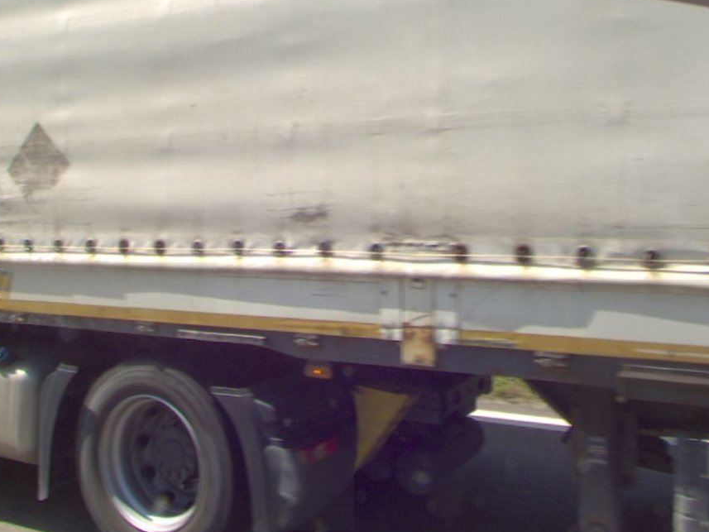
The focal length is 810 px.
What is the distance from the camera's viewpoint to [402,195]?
2.96m

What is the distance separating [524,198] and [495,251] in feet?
0.64

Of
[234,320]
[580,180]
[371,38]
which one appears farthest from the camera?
[234,320]

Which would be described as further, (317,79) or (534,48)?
(317,79)

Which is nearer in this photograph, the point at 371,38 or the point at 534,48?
the point at 534,48

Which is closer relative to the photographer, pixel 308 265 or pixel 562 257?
pixel 562 257

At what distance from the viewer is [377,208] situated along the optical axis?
301 cm

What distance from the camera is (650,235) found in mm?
2625

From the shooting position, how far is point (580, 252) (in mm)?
2725

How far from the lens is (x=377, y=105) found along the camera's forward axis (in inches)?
117

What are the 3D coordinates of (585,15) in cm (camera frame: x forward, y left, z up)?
(269, -75, 79)

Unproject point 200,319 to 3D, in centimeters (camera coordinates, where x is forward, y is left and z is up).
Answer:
(333, 64, -21)

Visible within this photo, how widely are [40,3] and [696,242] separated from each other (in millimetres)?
2962

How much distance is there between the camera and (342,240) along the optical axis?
304cm

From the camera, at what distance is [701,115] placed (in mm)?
2539

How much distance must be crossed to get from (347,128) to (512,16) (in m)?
0.69

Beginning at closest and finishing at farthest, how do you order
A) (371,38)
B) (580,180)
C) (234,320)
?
(580,180) < (371,38) < (234,320)

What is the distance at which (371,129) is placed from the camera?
9.81 ft

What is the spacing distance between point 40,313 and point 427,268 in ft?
6.23

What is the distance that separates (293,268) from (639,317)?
4.03ft

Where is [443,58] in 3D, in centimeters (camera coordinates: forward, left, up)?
(286, -31, 71)

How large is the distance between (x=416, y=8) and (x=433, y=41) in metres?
0.13

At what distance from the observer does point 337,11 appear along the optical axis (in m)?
3.01
